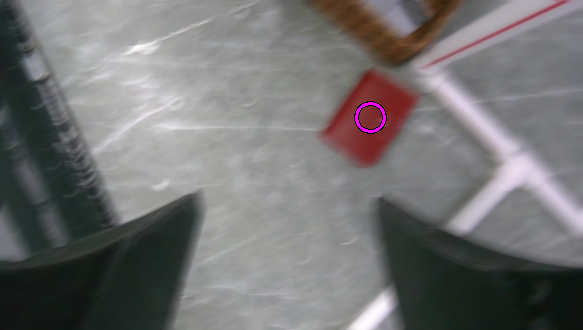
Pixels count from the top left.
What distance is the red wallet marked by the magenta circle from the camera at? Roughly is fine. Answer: 0.37 metres
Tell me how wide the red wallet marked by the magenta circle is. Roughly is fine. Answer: 0.08 metres
